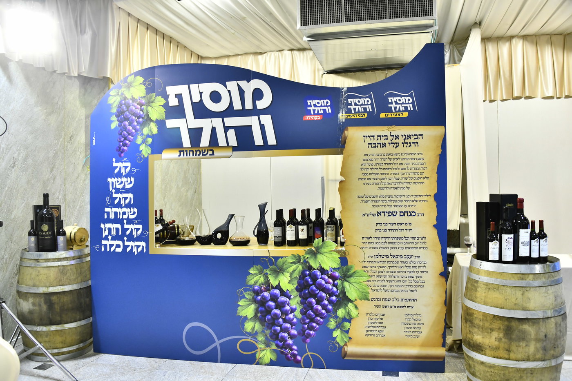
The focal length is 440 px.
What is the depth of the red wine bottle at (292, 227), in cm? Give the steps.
Endpoints: (292, 208), (291, 246)
True size ≈ 31.1 cm
Size in the image = sqrt((292 - 291)^2 + (246 - 208)^2) = 38 px
Depth = focal length * true size / size in the image = 440 * 31.1 / 38 = 360.1 cm
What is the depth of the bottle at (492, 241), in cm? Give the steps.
Endpoints: (492, 221), (493, 261)
True size ≈ 26.5 cm
Size in the image = sqrt((493 - 492)^2 + (261 - 221)^2) = 40 px
Depth = focal length * true size / size in the image = 440 * 26.5 / 40 = 291.5 cm
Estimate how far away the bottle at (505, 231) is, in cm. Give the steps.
Endpoints: (504, 206), (507, 263)
True size ≈ 37.6 cm
Size in the image = sqrt((507 - 504)^2 + (263 - 206)^2) = 57 px
Depth = focal length * true size / size in the image = 440 * 37.6 / 57 = 290.2 cm
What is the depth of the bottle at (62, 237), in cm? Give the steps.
Endpoints: (60, 219), (62, 251)
True size ≈ 27.3 cm
Size in the image = sqrt((62 - 60)^2 + (251 - 219)^2) = 32 px
Depth = focal length * true size / size in the image = 440 * 27.3 / 32 = 375.4 cm
